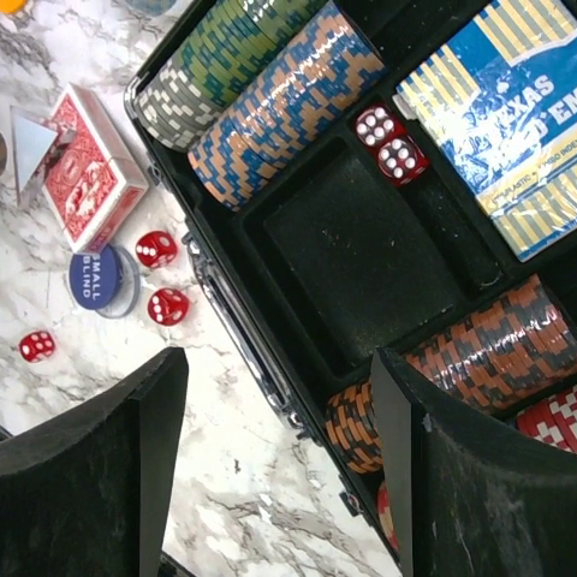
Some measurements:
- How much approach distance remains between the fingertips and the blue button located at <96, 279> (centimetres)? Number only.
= 14.6
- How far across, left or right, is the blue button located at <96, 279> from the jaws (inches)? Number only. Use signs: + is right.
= -5.1
